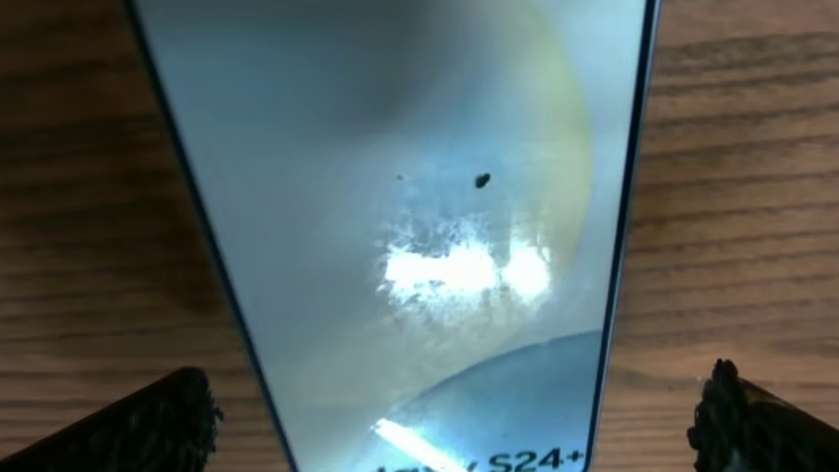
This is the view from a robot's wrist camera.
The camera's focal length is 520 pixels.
Operator: Going by the picture from the wrist, should the gripper shift up or shift down to point at the phone @ (x=402, y=70)?
[A] up
[B] down
Robot: A
Operator: To get my fingers lined up with the phone @ (x=402, y=70), which way and how far do I move sideways? [millimeters]
Robot: 8 mm left
